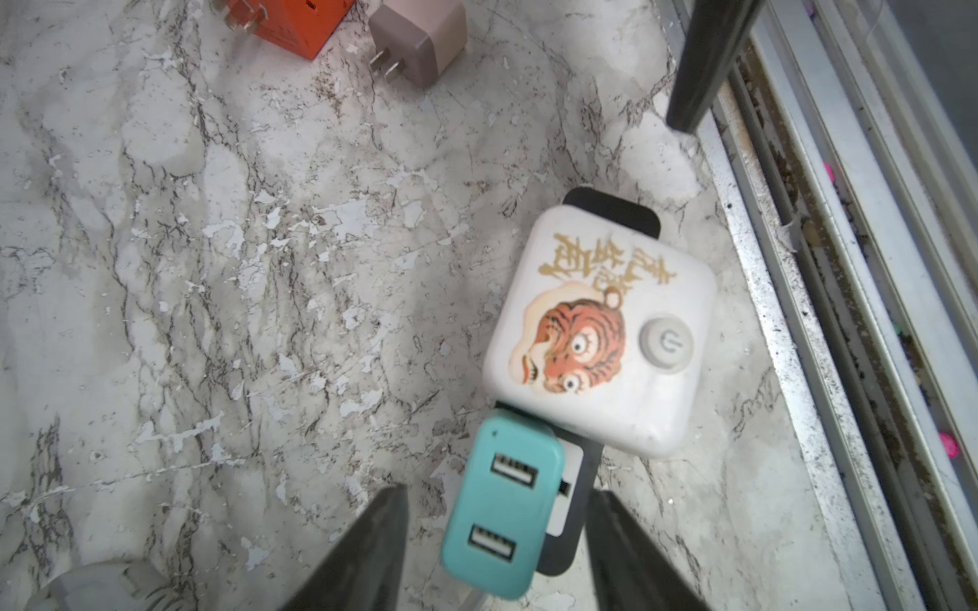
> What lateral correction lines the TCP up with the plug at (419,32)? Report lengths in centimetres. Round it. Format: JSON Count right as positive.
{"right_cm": -4}
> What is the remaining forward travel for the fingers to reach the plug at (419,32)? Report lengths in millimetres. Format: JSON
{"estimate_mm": 181}
